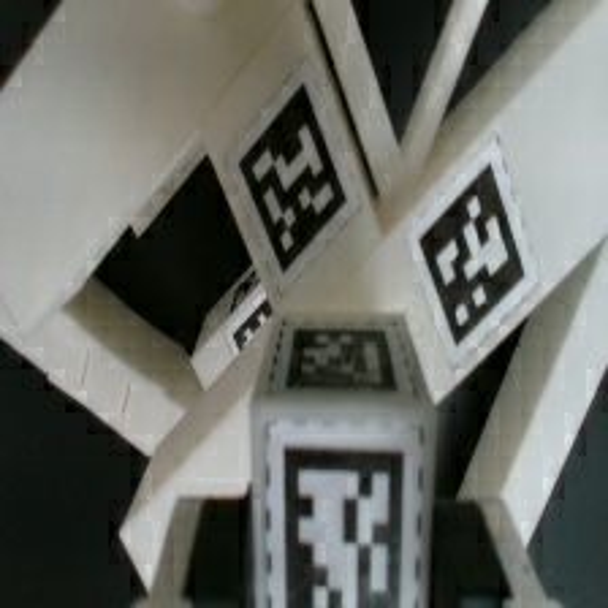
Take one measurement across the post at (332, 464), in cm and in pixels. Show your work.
Physical size ≈ 3.0 cm
Opposite edges: (253, 464), (432, 464)
Size in pixels = 432 - 253 = 179 px
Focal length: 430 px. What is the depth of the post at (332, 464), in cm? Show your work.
Distance = focal length * physical size / size in pixels = 430 * 3.0 / 179 = 7.2 cm
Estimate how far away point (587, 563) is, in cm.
23.9
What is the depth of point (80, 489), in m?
0.241
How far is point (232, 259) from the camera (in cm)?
21.5
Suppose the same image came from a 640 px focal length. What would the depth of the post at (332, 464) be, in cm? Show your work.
Distance = focal length * physical size / size in pixels = 640 * 3.0 / 179 = 10.7 cm
